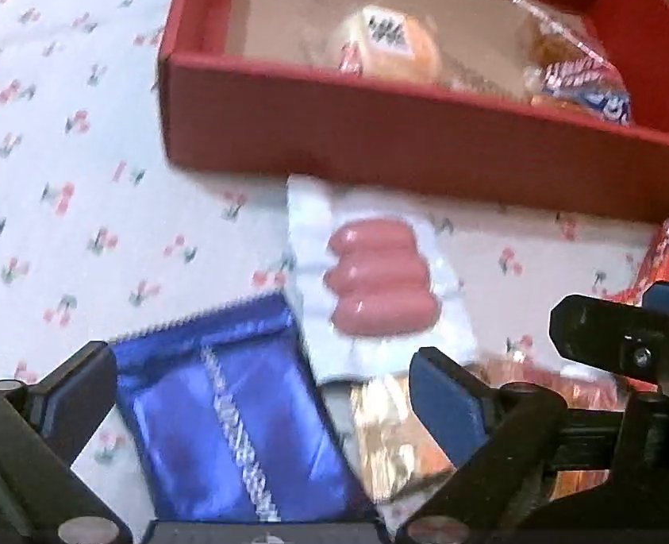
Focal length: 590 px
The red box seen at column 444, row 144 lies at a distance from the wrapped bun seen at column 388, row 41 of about 5.7 centimetres.
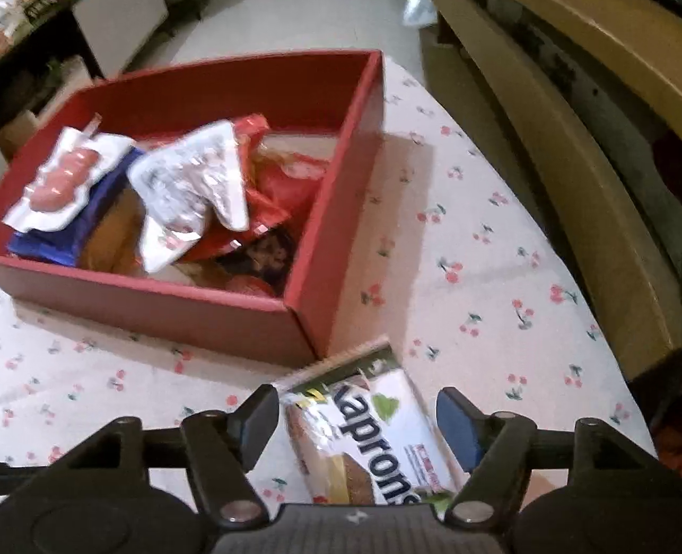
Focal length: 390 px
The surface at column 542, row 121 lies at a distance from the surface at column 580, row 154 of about 5.5 centimetres.
